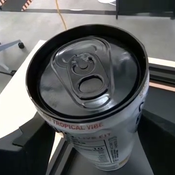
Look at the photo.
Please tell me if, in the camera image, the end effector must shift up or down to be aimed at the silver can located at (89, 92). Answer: up
